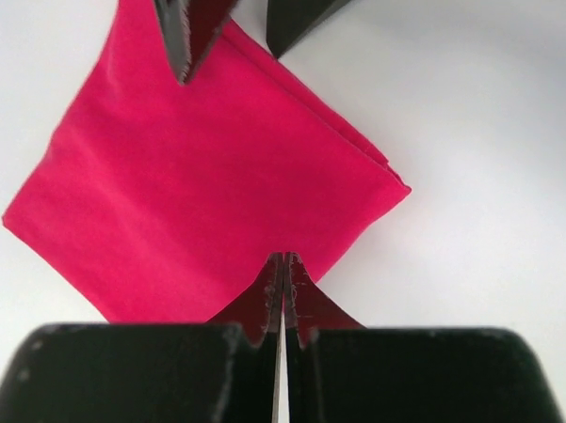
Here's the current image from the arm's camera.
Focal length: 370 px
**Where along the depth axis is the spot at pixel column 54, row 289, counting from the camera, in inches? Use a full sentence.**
Measured from the camera, the spot at pixel column 54, row 289 is 11.4 inches away.

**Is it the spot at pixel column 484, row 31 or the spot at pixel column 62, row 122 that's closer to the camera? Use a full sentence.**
Of the two, the spot at pixel column 484, row 31 and the spot at pixel column 62, row 122, the one nearest the camera is the spot at pixel column 484, row 31.

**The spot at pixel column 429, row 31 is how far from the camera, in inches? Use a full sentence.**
The spot at pixel column 429, row 31 lies at roughly 7.4 inches from the camera.

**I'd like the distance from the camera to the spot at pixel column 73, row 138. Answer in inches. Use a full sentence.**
The camera is separated from the spot at pixel column 73, row 138 by 9.6 inches.

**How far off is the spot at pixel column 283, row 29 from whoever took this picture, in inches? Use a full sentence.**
The camera sees the spot at pixel column 283, row 29 at a depth of 7.9 inches.

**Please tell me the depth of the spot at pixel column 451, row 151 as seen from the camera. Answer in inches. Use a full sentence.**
The range from the camera to the spot at pixel column 451, row 151 is 7.6 inches.

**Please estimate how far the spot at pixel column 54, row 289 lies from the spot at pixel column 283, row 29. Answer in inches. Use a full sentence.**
Measured in 3D, the distance from the spot at pixel column 54, row 289 to the spot at pixel column 283, row 29 is 10.2 inches.

